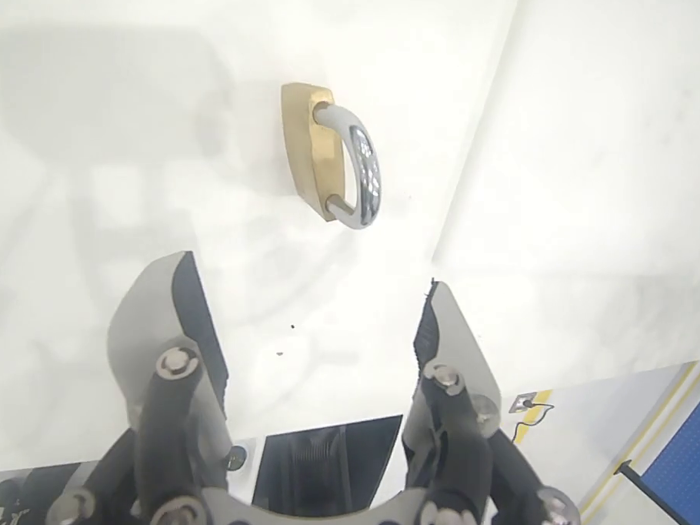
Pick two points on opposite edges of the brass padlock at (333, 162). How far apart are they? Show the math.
Actual size ≈ 4.7 cm
Edges: (317, 86), (347, 226)
Size in pixels = √((347 − 317)² + (226 − 86)²) = 143 px
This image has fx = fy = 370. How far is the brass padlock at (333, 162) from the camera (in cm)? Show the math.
Distance = focal length × actual size / size in pixels = 370 × 4.7 / 143 = 12.2 cm
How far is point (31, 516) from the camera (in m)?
0.778
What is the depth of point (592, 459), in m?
2.503
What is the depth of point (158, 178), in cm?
14.0
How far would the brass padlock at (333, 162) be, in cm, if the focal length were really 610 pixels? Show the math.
Distance = focal length × actual size / size in pixels = 610 × 4.7 / 143 = 20.0 cm
